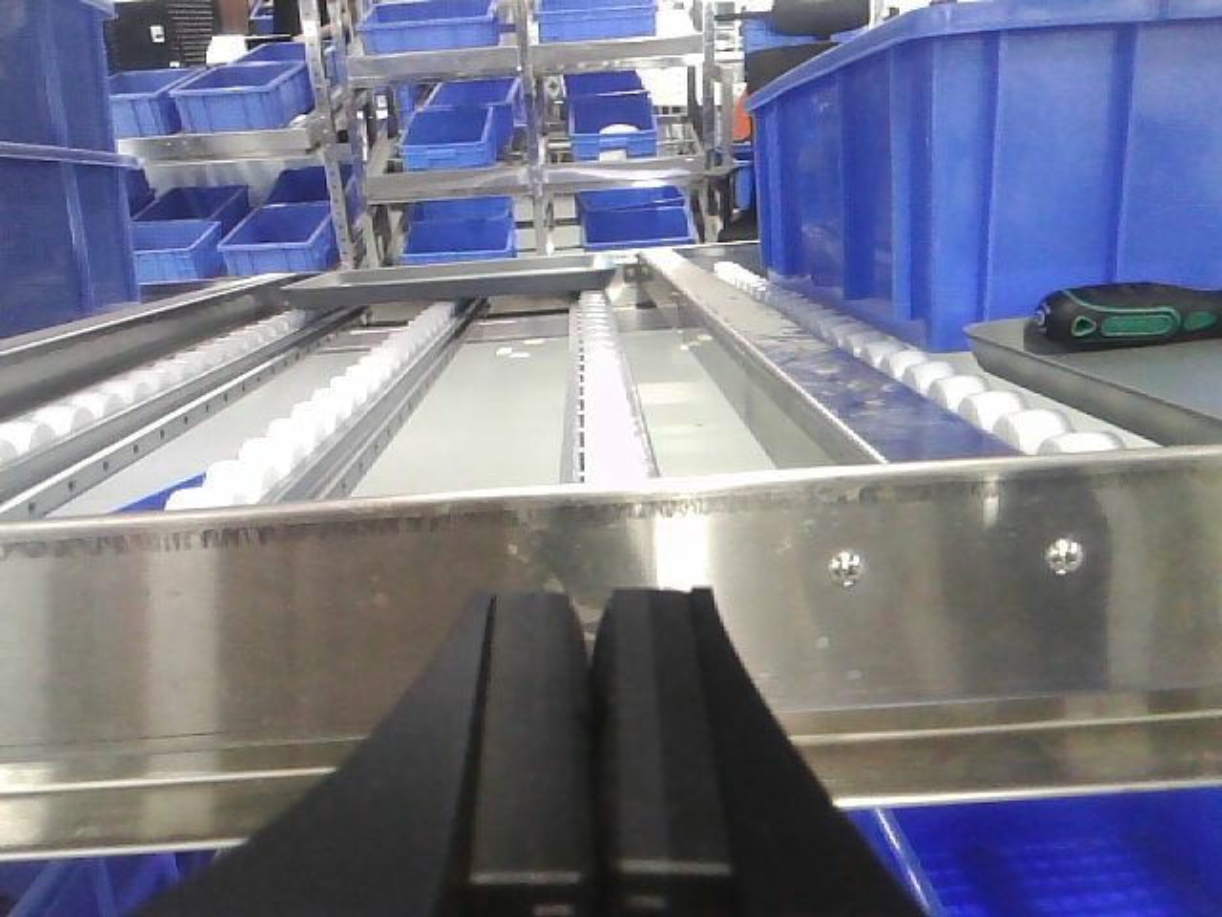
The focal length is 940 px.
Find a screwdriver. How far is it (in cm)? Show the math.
Position in the image: (1110, 314)
Edges: (1125, 282), (1130, 345)
Span in the image = sqrt((1130 - 1125)^2 + (345 - 282)^2) = 63 px
Physical span ≈ 3.1 cm
Depth = focal length * physical span / span in the image = 940 * 3.1 / 63 = 46.3 cm
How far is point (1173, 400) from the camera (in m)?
0.367
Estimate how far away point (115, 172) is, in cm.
101.2
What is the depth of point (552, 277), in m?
0.964
